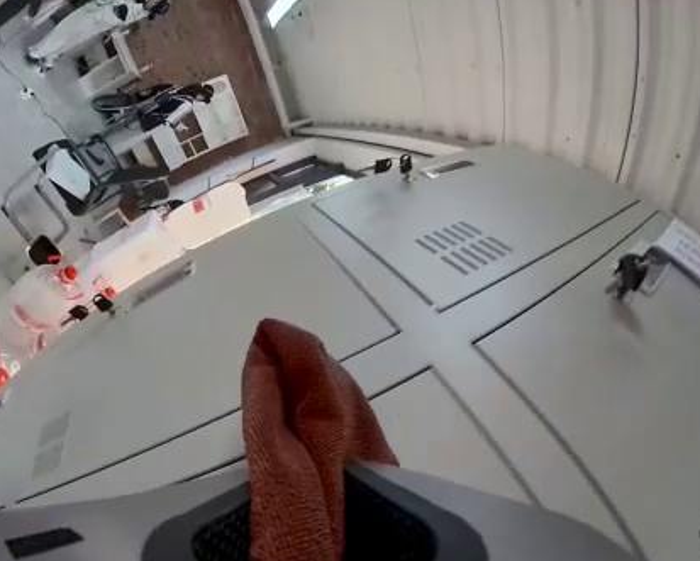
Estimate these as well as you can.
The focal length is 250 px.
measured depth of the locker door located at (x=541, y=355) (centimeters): 13.3
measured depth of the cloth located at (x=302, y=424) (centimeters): 8.7
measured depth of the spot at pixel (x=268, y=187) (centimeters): 342.5
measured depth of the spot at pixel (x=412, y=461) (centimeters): 10.1
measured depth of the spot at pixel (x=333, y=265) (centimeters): 23.5
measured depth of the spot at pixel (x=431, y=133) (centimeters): 208.4
